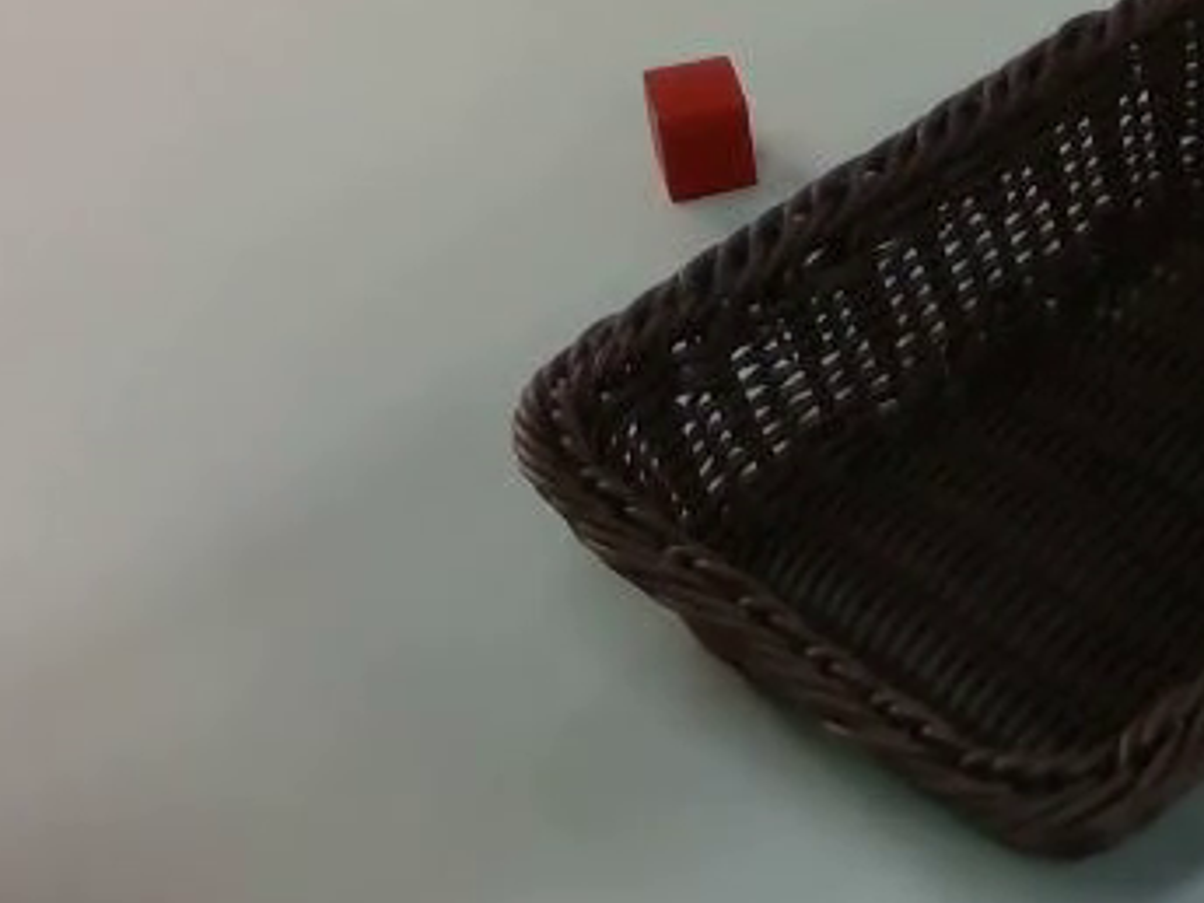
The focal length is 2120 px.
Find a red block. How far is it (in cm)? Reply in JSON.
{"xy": [701, 131], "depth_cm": 66.3}
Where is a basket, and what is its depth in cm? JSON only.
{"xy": [918, 446], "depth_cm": 57.7}
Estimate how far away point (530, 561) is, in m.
0.569
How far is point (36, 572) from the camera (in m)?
0.574
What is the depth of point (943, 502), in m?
0.562
